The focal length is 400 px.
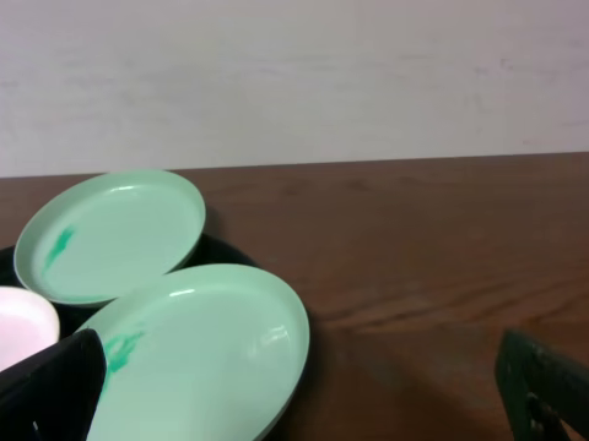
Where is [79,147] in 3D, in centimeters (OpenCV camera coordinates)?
(-32.4, -11.0, 59.4)

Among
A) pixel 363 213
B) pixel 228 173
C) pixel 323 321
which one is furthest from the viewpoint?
pixel 228 173

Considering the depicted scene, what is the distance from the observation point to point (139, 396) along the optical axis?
26.9cm

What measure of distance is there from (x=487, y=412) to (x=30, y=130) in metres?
0.659

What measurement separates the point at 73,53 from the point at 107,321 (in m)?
0.397

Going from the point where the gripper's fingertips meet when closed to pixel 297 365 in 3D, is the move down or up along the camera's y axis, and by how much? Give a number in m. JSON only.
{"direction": "down", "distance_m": 0.064}

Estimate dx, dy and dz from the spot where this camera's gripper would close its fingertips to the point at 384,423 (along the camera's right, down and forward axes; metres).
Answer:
(0.058, 0.096, 0.160)

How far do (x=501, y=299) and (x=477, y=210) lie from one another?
15.8 cm

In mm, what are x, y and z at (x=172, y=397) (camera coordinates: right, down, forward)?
(-82, 120, 267)

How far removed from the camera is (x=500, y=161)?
1.923 feet

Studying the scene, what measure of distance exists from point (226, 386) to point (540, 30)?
572mm

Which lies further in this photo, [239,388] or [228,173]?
[228,173]

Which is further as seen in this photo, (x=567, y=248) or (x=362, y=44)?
(x=362, y=44)

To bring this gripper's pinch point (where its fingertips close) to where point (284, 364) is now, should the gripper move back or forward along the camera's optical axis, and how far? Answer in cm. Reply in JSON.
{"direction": "forward", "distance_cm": 18.1}

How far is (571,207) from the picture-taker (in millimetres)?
465

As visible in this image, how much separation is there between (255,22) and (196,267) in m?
0.337

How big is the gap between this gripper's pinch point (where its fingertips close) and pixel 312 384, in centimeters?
20.5

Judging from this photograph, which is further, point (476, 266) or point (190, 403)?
point (476, 266)

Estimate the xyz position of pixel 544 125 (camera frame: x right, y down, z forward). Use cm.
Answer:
(36.8, -14.0, 58.2)

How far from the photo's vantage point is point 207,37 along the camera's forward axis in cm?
51.6

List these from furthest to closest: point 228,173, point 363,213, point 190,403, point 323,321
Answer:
1. point 228,173
2. point 363,213
3. point 323,321
4. point 190,403

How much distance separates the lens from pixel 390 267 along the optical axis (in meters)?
0.389

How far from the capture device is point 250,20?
507 millimetres

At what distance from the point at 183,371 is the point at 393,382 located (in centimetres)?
14.9

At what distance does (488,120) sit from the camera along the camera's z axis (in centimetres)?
57.9

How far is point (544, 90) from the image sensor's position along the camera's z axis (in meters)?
0.556

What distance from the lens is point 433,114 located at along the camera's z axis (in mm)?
574
